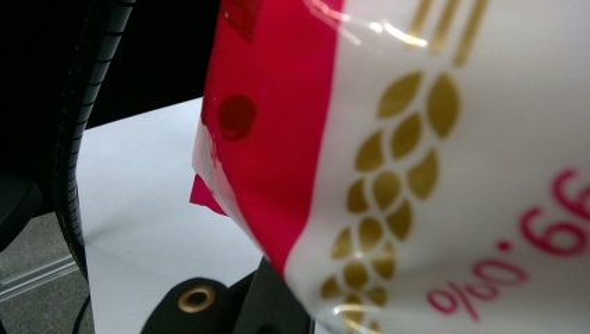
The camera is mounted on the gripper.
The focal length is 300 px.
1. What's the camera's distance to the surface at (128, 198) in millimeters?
262
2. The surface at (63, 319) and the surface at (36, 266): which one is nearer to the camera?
surface at (63, 319)
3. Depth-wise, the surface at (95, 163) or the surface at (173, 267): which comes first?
surface at (173, 267)
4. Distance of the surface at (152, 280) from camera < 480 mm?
Yep.
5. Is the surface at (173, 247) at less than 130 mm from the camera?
Nope.
